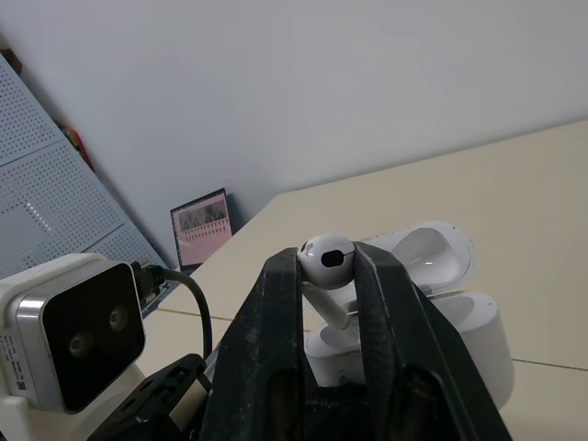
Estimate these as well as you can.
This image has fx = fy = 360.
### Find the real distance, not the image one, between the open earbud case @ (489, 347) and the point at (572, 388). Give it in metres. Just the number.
0.18

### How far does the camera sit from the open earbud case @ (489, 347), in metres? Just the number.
0.09

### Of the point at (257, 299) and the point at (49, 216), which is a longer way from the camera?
point at (49, 216)

